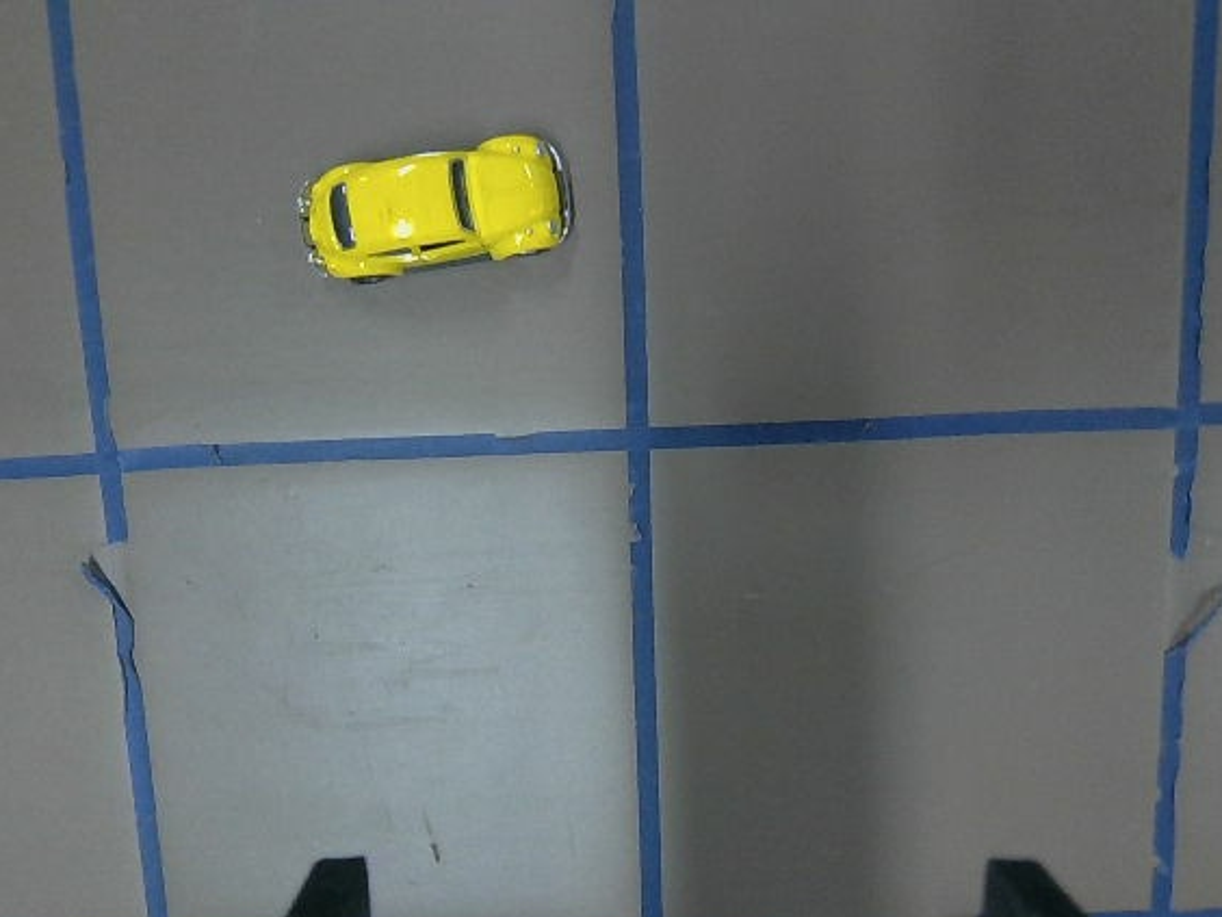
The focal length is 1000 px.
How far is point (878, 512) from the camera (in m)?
0.445
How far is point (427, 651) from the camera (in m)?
0.461
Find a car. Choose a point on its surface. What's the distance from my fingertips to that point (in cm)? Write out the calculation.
Where the fingertips would meet: pixel (668, 884), depth ≈ 16.0 cm
Car: pixel (384, 217), depth ≈ 40.4 cm
Ahead = object depth − fingertip depth = 40.4 − 16.0 = 24.4 cm
Right of the fingertips ≈ -9.6 cm
Down from the fingertips ≈ -18.0 cm
Straight-line distance = √(ahead² + right² + down²) = √(24.4² + (-9.6)² + (-18.0)²) = 31.8 cm
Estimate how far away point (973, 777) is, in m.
0.463
